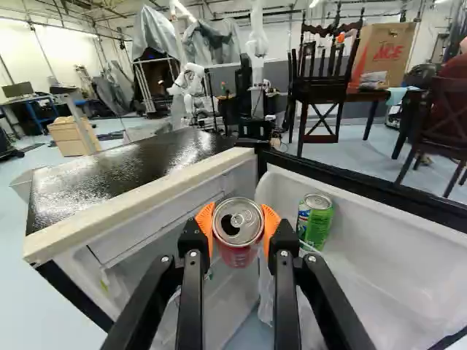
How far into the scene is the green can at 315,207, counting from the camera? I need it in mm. Its depth is about 322 millimetres.
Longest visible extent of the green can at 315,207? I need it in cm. Roughly 10.3 centimetres at its longest.
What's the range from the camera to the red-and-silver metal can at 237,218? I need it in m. 0.185 metres, roughly.
